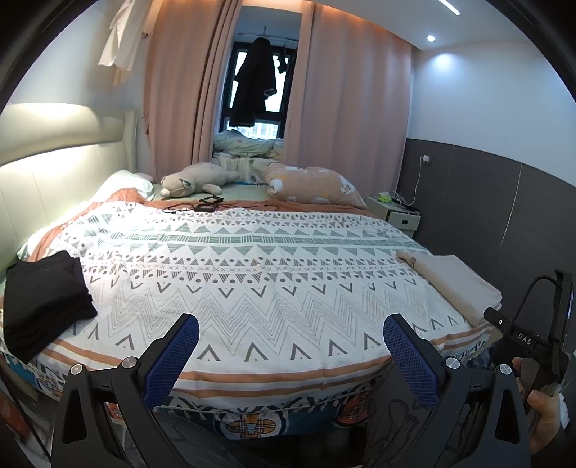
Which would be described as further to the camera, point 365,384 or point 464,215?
point 464,215

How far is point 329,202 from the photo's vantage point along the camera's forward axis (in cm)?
138.7

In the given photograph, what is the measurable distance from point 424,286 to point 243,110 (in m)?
2.101

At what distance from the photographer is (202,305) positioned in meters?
0.438

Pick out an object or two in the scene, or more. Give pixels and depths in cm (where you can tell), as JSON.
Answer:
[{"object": "pink pillow", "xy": [313, 184], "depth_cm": 136.8}, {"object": "folded black garment", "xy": [43, 292]}, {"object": "plush toy", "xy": [194, 180], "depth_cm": 129.5}, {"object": "patterned quilt", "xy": [259, 274], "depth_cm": 58.7}]

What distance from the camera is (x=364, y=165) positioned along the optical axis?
193.2 cm

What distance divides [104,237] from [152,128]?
4.152ft

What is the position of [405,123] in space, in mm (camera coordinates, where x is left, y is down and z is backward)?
(-1217, -1331, -1817)

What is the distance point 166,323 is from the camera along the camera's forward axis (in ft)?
1.200

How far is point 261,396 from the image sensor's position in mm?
298

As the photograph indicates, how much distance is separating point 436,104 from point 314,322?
2.329 m

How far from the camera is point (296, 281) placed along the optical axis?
57.5 centimetres

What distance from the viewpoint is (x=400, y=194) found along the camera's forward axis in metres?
2.094

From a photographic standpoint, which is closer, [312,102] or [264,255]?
[264,255]

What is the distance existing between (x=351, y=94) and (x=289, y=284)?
192.0cm

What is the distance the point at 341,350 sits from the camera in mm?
365

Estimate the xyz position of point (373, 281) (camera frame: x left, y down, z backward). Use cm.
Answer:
(-25.2, 9.3, -62.3)

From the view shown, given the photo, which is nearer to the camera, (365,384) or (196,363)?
(196,363)
